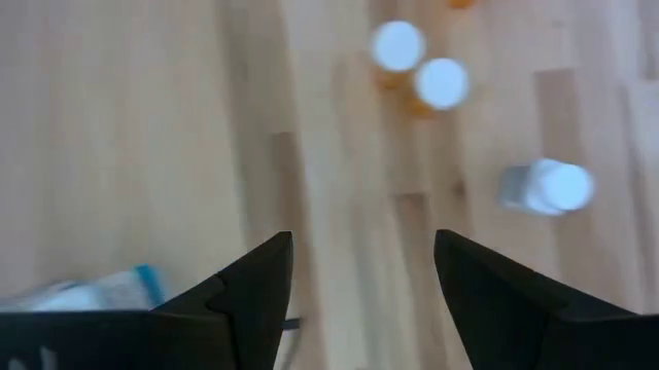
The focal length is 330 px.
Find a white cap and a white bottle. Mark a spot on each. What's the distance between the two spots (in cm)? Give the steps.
White cap: pixel (399, 41), depth ≈ 30.0 cm
White bottle: pixel (548, 188), depth ≈ 28.0 cm
Difference in the image plane ≈ 18.1 cm
Depth difference = 30.0 − 28.0 = 2.0 cm
Straight-line distance = √(difference in the image plane² + depth difference²) = √(18.1² + 2.0²) = 18.2 cm
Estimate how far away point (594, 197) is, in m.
0.360
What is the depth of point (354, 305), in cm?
36.6
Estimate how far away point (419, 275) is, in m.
0.365
